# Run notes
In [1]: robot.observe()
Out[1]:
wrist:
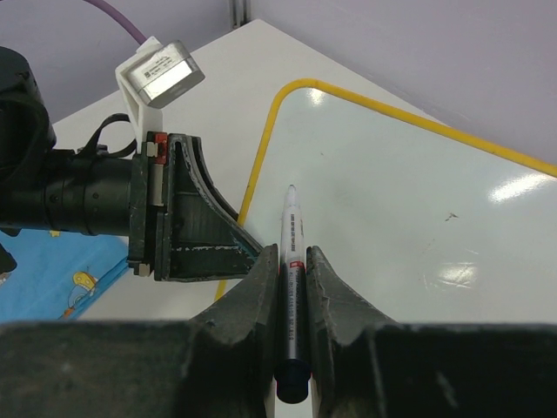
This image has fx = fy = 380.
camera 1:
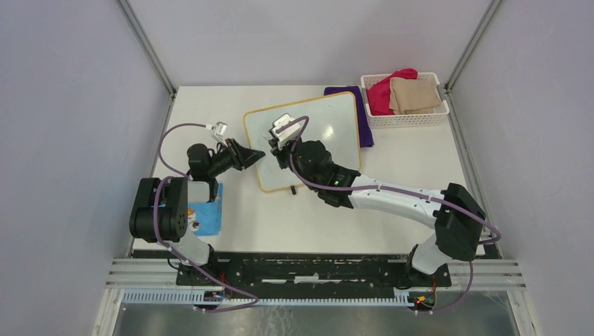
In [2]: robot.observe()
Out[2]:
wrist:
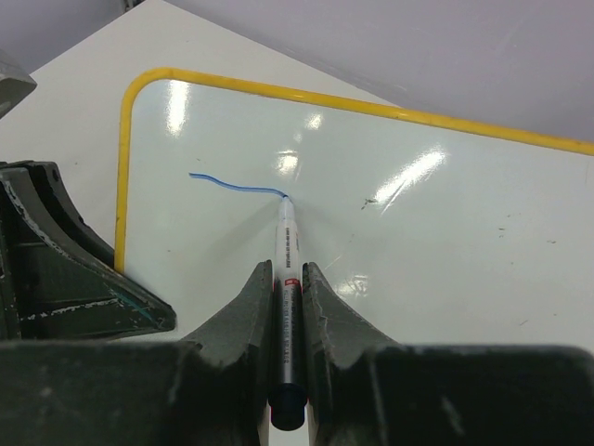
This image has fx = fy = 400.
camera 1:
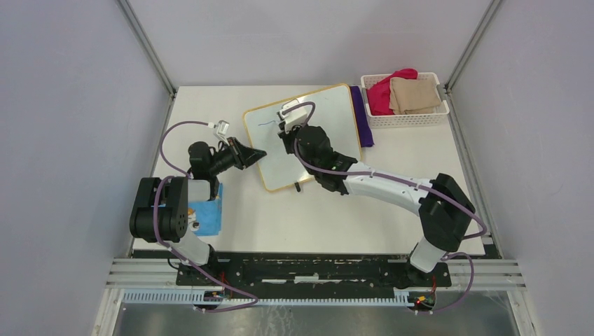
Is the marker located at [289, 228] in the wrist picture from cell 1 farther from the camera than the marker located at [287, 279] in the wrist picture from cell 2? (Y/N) Y
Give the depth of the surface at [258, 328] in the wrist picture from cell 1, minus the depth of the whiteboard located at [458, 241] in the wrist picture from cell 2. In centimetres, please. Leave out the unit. -13.5
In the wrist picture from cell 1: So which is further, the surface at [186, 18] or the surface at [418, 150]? surface at [186, 18]
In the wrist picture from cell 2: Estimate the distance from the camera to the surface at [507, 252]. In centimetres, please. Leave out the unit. 20.7
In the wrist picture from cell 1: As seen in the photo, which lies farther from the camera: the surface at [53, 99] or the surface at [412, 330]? surface at [53, 99]
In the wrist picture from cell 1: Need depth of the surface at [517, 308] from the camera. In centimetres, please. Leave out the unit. 22.0
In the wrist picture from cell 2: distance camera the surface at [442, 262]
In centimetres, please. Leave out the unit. 21.3
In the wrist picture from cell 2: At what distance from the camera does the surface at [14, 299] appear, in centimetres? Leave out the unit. 19.6
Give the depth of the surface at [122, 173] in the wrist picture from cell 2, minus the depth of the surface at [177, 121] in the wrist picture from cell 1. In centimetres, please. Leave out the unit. -34.4
